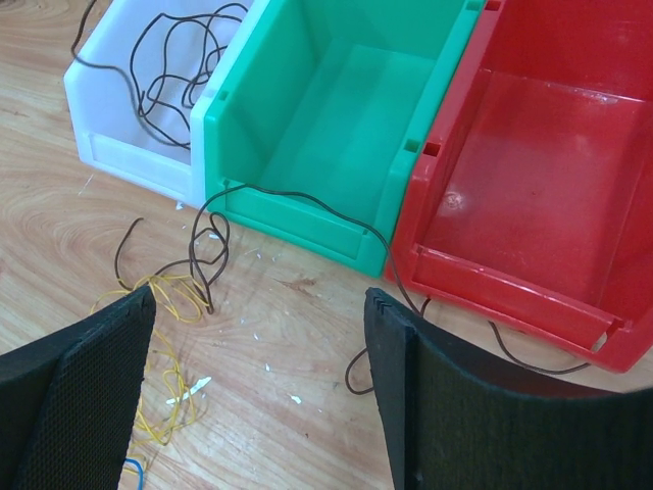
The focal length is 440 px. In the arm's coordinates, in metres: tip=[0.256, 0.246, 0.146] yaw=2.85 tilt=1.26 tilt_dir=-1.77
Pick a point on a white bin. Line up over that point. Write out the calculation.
White bin: pixel (117, 148)
Going straight down, the gripper lands at: (326, 352)
Gap right in the picture ≈ -0.136 m
Gap up in the picture ≈ 0.139 m
Picture right, in the arm's axes = (cos(yaw), sin(yaw)) = (cos(2.85), sin(2.85)) = (-0.958, 0.287)
Picture up, in the arm's axes = (-sin(yaw), cos(yaw)) = (-0.287, -0.958)
Move = gap right × picture right + gap up × picture up = -0.136 × (-0.958, 0.287) + 0.139 × (-0.287, -0.958) = (0.090, -0.172) m
New position = tip + move = (0.256, 0.246) + (0.090, -0.172) = (0.346, 0.074) m
Length of the move = √(0.090² + (-0.172)²) = 0.194 m
Lined up already (within 0.02 m)? 0.194 ≥ 0.02, so no
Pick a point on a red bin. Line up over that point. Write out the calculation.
Red bin: pixel (556, 227)
Going straight down, the gripper lands at: (326, 352)
Gap right in the picture ≈ 0.140 m
Gap up in the picture ≈ 0.067 m
Picture right, in the arm's axes = (cos(yaw), sin(yaw)) = (cos(2.85), sin(2.85)) = (-0.958, 0.287)
Picture up, in the arm's axes = (-sin(yaw), cos(yaw)) = (-0.287, -0.958)
Move = gap right × picture right + gap up × picture up = 0.140 × (-0.958, 0.287) + 0.067 × (-0.287, -0.958) = (-0.153, -0.024) m
New position = tip + move = (0.256, 0.246) + (-0.153, -0.024) = (0.103, 0.222) m
Length of the move = √((-0.153)² + (-0.024)²) = 0.155 m
Lined up already (within 0.02 m)? 0.155 ≥ 0.02, so no
